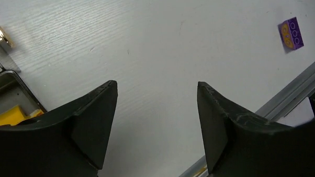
1. Looking at the image, how far left or right of the fingertips is the yellow lego located at (13, 117), in centimetres?
15.0 cm left.
2. Forward gap along the gripper's pointing direction between gripper tips and the yellow lego located at (13, 117), in centimetres?
About 0.7 cm.
